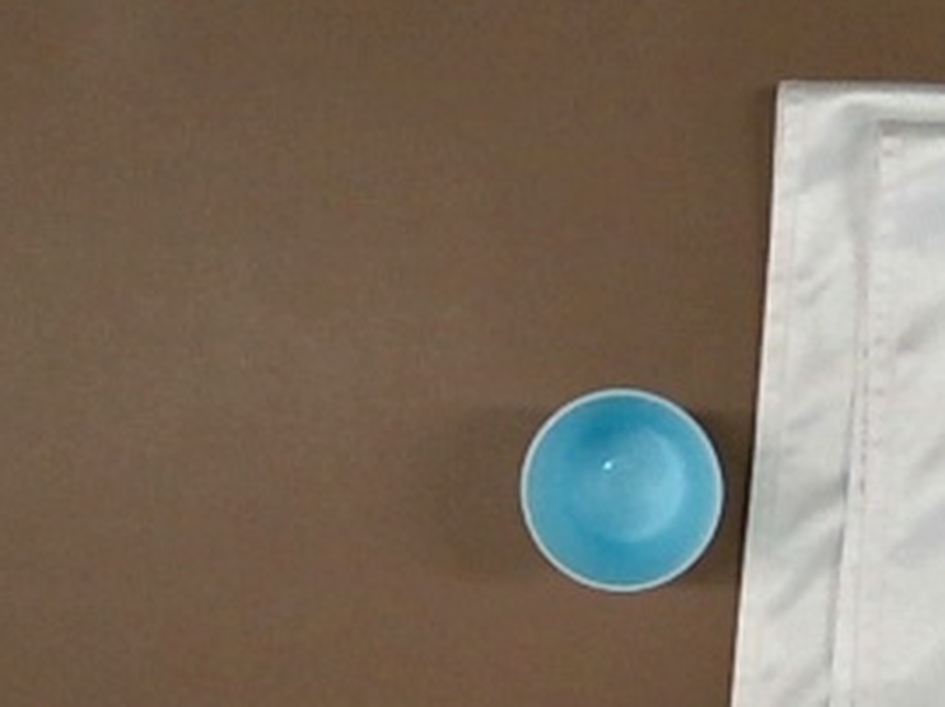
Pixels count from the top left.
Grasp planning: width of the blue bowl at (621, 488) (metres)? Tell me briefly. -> Roughly 0.082 meters.
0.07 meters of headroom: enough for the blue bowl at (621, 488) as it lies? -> Yes
